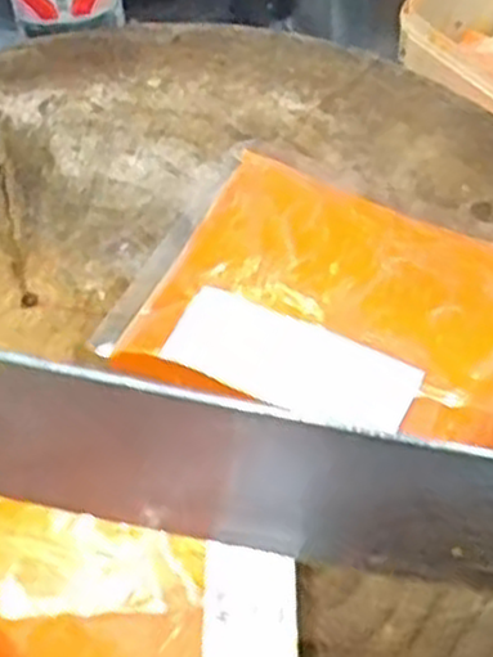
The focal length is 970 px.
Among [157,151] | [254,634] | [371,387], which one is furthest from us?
[157,151]

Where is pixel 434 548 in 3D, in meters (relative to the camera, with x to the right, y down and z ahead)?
(0.058, 0.068, 0.304)

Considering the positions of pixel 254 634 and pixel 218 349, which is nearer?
pixel 254 634

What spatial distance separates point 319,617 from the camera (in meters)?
0.366

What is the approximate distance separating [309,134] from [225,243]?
10.7 cm

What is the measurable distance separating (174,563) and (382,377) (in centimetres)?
11.0

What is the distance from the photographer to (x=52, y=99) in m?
0.516

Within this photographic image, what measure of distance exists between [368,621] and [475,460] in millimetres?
127

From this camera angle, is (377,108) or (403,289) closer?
(403,289)

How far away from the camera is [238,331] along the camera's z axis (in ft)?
1.317

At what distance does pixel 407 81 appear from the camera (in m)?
0.522

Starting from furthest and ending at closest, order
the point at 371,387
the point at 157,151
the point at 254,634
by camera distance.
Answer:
1. the point at 157,151
2. the point at 371,387
3. the point at 254,634

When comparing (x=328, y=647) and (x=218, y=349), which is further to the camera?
(x=218, y=349)

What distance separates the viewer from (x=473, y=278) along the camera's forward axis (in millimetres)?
423

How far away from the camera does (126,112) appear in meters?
0.512

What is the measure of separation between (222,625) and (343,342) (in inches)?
4.91

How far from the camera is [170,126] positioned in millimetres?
506

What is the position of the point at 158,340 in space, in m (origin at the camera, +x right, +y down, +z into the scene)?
(-0.037, 0.005, 0.403)

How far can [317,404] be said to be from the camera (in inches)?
14.95

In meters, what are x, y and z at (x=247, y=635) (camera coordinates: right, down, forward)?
(0.000, 0.104, 0.327)

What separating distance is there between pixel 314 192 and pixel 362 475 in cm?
20.3

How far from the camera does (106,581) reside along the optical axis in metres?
0.340

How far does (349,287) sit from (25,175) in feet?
0.613
